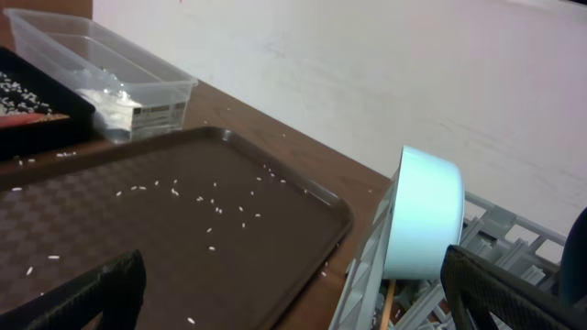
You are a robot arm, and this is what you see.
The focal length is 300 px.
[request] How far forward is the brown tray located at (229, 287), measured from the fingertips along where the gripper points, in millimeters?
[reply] 135
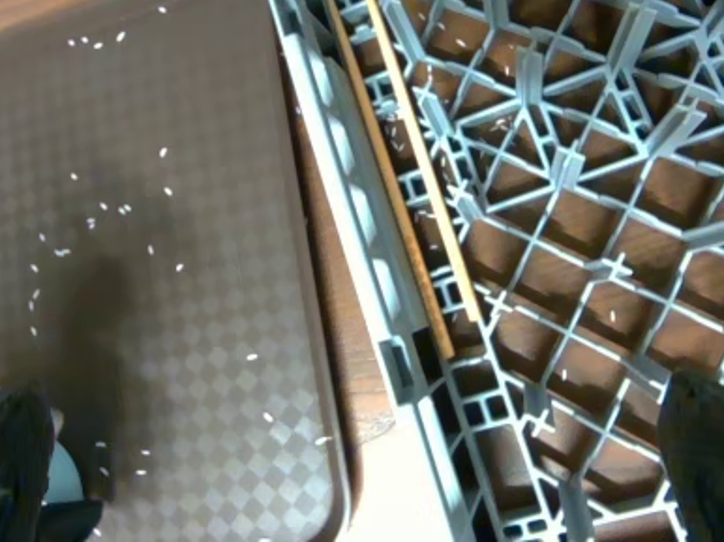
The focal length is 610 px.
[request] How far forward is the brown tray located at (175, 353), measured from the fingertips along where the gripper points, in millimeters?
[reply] 259
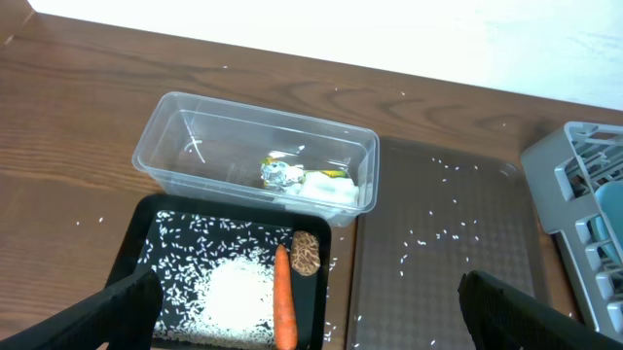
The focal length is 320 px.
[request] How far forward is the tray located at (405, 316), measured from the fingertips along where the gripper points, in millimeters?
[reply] 239
